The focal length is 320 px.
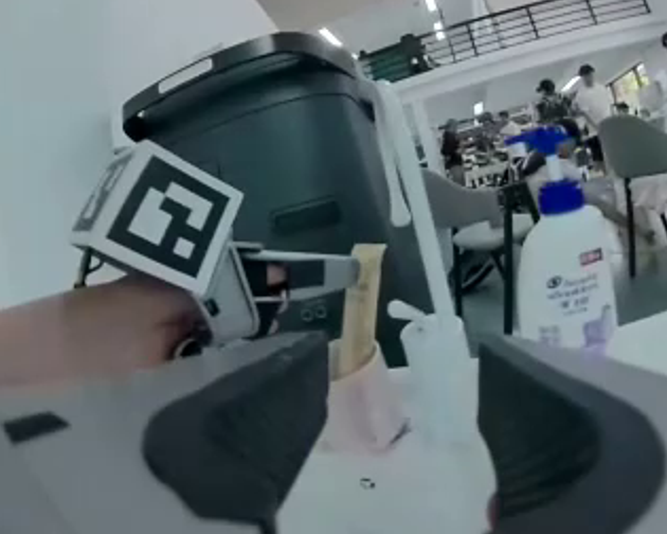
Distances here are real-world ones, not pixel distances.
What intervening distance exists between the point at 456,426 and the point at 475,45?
616.3 cm

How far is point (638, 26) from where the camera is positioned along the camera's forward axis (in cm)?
279.2

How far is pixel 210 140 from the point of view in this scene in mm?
568

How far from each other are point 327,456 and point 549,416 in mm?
312

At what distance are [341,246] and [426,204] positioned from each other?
31.4 cm

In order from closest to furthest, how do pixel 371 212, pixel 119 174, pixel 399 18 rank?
pixel 119 174
pixel 371 212
pixel 399 18

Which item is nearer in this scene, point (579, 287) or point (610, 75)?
point (579, 287)

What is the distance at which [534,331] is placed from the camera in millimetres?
237

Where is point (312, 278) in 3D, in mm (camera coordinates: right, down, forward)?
(-16, 9, 247)

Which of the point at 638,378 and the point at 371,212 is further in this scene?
the point at 371,212

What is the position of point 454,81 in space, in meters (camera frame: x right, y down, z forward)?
(2.019, -3.139, 4.560)

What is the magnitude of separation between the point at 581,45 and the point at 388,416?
20.777 feet

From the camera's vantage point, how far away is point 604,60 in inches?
137.53

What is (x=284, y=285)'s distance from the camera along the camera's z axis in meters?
0.234

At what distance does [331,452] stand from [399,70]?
5986 millimetres

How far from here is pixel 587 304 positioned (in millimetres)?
203

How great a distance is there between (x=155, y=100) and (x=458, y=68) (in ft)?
18.174

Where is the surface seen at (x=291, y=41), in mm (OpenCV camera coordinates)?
(-88, -364, 449)

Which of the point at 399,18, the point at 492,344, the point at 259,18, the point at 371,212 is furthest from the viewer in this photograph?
the point at 399,18

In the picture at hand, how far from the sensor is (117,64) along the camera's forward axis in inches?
50.60

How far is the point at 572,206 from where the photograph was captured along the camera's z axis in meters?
0.195

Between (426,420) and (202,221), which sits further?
(426,420)

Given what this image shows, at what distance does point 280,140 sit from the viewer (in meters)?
0.533
